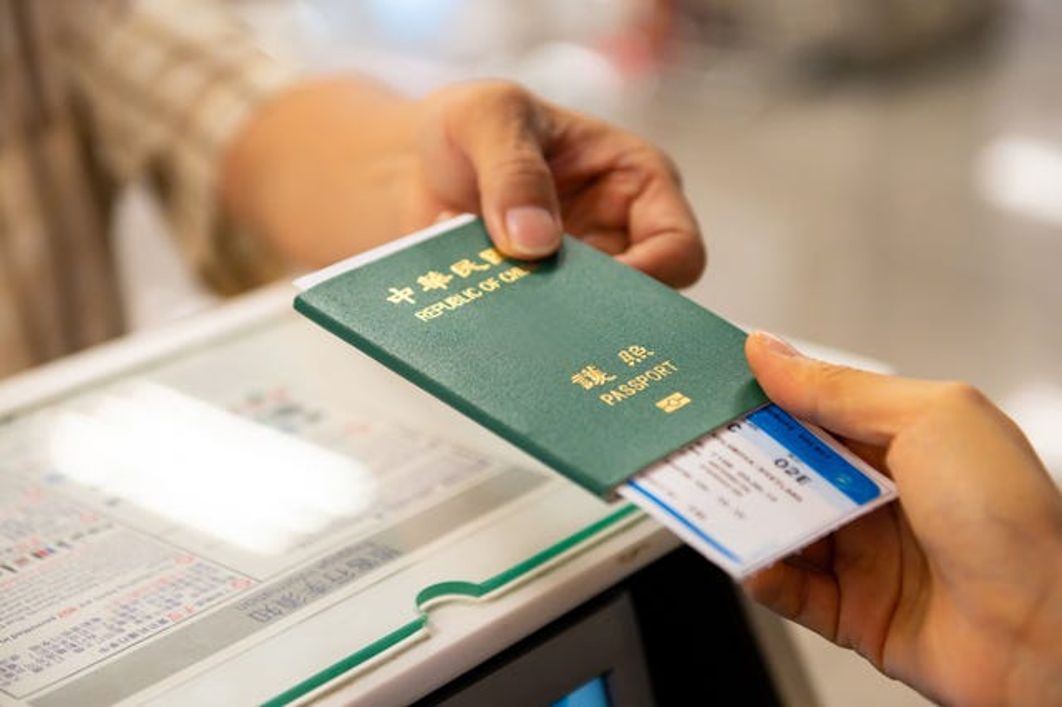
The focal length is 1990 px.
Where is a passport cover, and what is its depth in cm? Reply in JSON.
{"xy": [543, 347], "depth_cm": 60.4}
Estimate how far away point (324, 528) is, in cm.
62.7
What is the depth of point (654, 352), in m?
0.61
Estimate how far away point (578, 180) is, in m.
0.76
